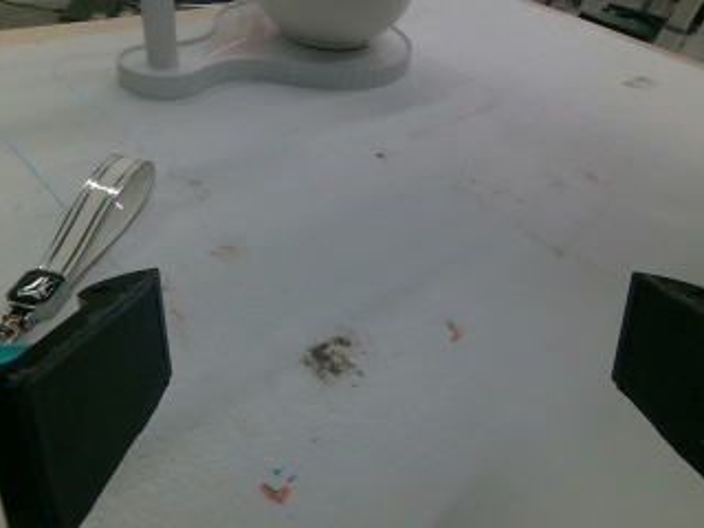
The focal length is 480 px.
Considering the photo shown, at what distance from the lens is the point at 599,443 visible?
177 millimetres

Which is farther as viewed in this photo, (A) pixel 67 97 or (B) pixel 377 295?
(A) pixel 67 97

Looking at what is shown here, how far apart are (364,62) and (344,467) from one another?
0.312 m

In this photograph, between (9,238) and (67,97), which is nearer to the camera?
(9,238)

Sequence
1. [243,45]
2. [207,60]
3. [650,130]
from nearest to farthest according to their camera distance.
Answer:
[207,60]
[243,45]
[650,130]

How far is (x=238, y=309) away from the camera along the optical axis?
19.5cm

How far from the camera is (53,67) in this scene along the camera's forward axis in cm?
31.8

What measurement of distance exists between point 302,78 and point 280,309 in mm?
220

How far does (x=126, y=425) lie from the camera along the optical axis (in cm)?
7.8

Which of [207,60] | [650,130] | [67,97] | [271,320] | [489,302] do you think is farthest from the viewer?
[650,130]

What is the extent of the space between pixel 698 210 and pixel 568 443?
0.230 m

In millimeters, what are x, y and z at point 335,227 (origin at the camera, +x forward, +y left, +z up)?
(242, 9, 18)

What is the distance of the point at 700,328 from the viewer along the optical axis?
7.4 cm

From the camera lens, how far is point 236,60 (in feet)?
1.110

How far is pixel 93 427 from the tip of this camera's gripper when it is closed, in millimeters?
66

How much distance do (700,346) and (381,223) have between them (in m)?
0.184

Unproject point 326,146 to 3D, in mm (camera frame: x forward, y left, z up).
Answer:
(299, 16, 74)

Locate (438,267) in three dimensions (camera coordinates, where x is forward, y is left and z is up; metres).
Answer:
(0.234, -0.042, -0.002)

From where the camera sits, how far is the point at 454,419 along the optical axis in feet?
0.573

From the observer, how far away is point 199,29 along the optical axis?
37.8cm

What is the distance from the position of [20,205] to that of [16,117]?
0.085 meters

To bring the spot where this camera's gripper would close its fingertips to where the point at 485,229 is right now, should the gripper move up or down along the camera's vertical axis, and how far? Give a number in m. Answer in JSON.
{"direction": "up", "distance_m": 0.026}

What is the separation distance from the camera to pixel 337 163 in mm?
286

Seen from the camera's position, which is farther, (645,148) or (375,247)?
(645,148)

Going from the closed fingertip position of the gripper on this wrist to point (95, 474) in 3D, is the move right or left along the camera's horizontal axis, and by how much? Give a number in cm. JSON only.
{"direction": "left", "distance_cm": 4.5}

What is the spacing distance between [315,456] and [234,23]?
14.22 inches

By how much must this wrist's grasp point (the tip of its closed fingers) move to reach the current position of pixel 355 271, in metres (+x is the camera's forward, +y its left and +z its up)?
(0.108, 0.006, 0.004)
